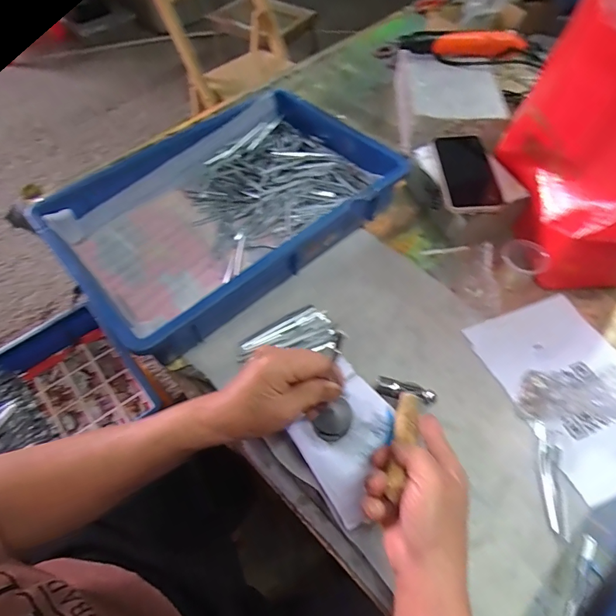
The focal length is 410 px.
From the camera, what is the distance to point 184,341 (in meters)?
0.450

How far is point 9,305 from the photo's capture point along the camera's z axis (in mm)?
1057

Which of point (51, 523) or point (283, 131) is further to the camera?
point (283, 131)

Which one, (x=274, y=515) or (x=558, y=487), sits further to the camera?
(x=274, y=515)

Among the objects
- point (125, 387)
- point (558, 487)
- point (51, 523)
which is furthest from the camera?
point (125, 387)

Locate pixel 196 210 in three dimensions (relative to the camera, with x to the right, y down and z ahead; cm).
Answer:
(-16.0, -14.1, 58.7)

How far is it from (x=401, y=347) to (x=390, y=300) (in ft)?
0.224

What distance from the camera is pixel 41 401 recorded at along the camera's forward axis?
694mm

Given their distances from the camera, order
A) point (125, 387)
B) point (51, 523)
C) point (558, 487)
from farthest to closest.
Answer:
point (125, 387) → point (558, 487) → point (51, 523)

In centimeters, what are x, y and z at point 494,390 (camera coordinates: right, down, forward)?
(20.7, 9.1, 45.3)

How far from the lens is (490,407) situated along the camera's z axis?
44.0cm

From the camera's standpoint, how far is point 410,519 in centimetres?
27.3

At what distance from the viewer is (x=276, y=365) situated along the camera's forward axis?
0.305m

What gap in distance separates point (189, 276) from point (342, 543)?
0.350 metres

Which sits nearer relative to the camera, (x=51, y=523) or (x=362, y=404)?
(x=51, y=523)

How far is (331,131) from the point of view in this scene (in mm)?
638

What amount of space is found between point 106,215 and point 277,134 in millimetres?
285

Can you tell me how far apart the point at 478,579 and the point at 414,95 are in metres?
0.627

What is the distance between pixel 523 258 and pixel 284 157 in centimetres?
35.3

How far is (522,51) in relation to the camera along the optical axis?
65.0 cm

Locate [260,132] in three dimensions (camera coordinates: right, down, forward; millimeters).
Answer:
(-74, -273, 636)

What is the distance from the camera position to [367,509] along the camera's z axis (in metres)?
0.296

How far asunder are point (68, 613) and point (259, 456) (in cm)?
19.9
